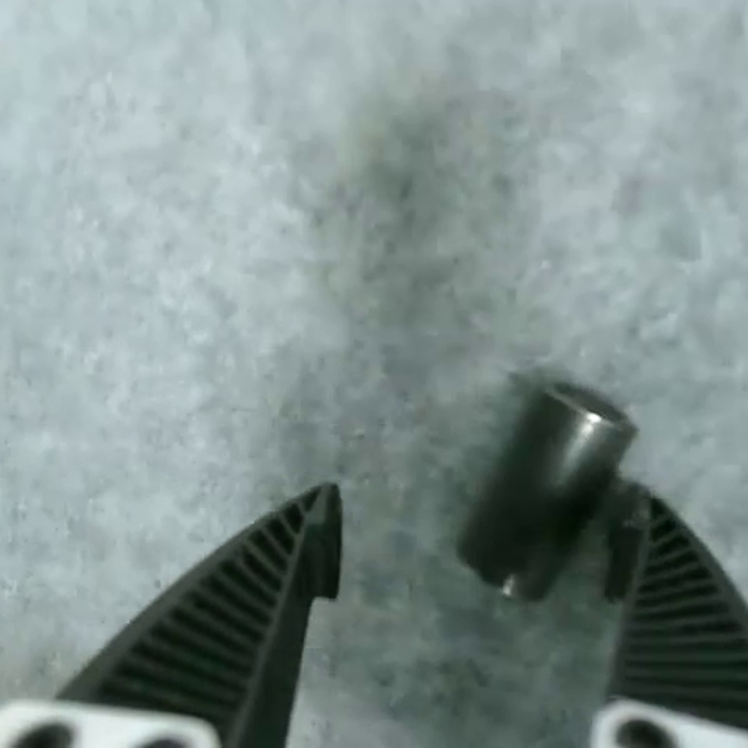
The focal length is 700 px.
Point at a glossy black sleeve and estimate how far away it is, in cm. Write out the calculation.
Pixel: (550, 483)
Edges: (496, 585), (597, 394)
Size in the image = sqrt((597 - 496)^2 + (585 - 394)^2) = 216 px
Actual size: about 3.6 cm
Depth = focal length * actual size / size in the image = 700 * 3.6 / 216 = 11.7 cm
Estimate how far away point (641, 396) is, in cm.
11.3
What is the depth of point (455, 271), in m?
0.13
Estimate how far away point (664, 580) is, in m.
0.10
